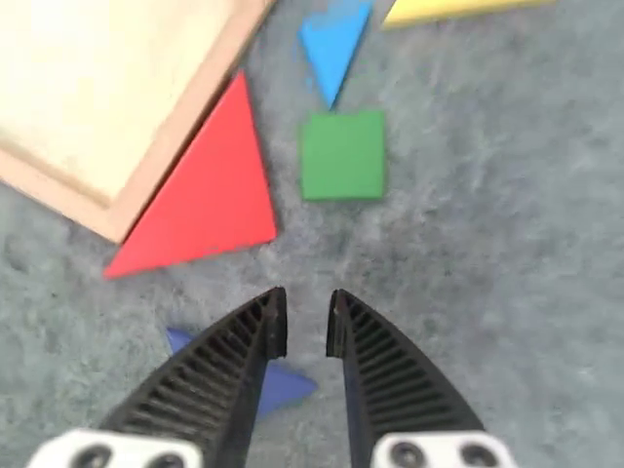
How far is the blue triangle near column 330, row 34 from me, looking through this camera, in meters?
Its depth is about 0.187 m.
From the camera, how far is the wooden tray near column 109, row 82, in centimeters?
The wooden tray near column 109, row 82 sits about 17.4 cm away.
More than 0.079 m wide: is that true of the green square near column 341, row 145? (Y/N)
N.
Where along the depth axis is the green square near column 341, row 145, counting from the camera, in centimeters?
18.9 cm from the camera.
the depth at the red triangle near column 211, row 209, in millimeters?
176 mm from the camera.
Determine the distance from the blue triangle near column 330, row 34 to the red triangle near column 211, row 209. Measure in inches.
3.5 in
